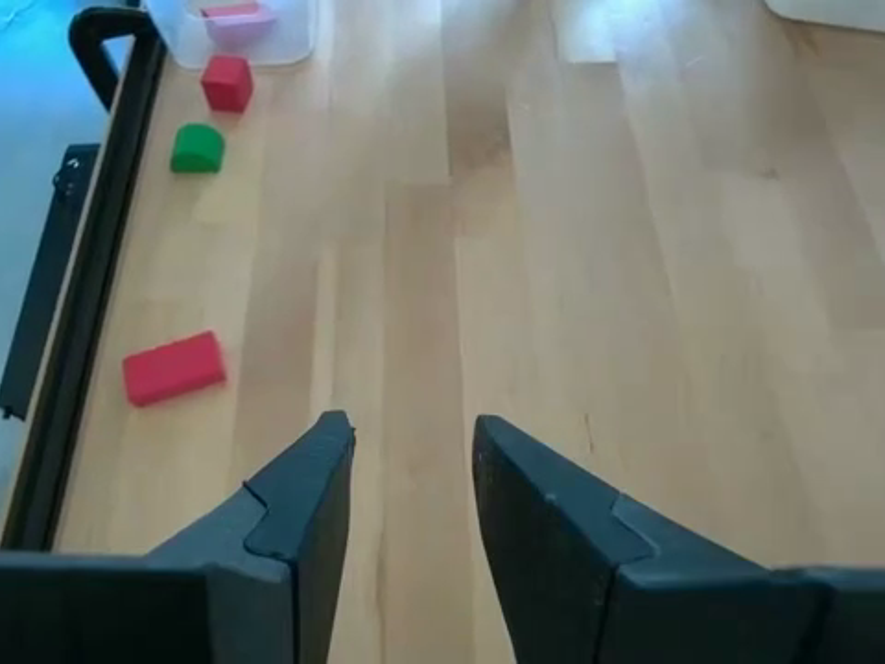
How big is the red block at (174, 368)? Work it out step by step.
Actual size ≈ 6.1 cm
Edge pixels: (125, 384), (220, 354)
Size in pixels = sqrt((220 - 125)^2 + (384 - 354)^2) = 100 px
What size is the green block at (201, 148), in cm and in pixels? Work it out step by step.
Actual size ≈ 3.7 cm
Edge pixels: (174, 148), (224, 148)
Size in pixels = 224 - 174 = 50 px
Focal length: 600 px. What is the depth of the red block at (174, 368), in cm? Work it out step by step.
Distance = focal length * actual size / size in pixels = 600 * 6.1 / 100 = 36.6 cm
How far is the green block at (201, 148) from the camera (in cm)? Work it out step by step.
Distance = focal length * actual size / size in pixels = 600 * 3.7 / 50 = 44.4 cm
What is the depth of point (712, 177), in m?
0.433
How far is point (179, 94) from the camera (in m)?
0.503
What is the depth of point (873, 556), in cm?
31.5
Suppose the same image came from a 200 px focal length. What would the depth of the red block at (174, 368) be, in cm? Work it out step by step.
Distance = focal length * actual size / size in pixels = 200 * 6.1 / 100 = 12.2 cm
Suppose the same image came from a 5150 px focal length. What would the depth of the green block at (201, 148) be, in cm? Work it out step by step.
Distance = focal length * actual size / size in pixels = 5150 * 3.7 / 50 = 381.1 cm
